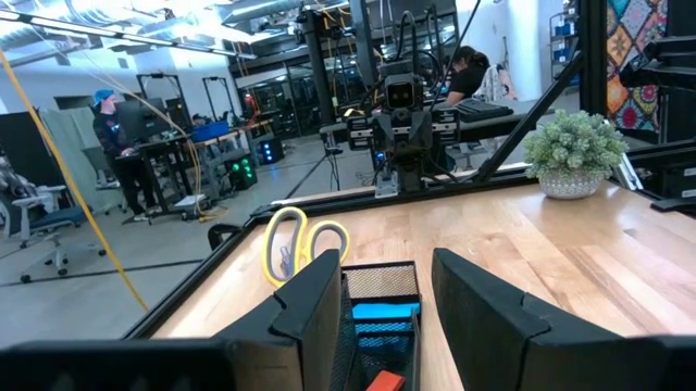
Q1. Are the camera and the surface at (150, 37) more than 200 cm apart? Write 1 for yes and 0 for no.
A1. 1

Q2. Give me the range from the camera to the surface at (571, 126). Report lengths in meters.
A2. 0.555

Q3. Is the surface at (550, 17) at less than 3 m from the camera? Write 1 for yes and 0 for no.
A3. 0

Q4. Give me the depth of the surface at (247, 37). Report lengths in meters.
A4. 5.262

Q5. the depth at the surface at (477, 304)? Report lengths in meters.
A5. 0.075

